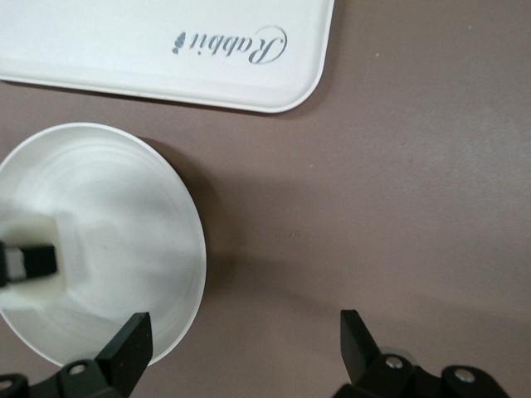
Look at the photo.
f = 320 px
Operator: Is the tray at (166,41) more than 10 centimetres from the gripper's fingertips in a straight line? Write 1 for yes and 0 for no.
Robot: 1
Operator: Which horizontal side of the bun at (38,240) does the robot's hand occupy in the photo?
Robot: Right
Operator: To avoid a collision with the plate at (124,225), should the gripper sidestep left or right?
Robot: Right
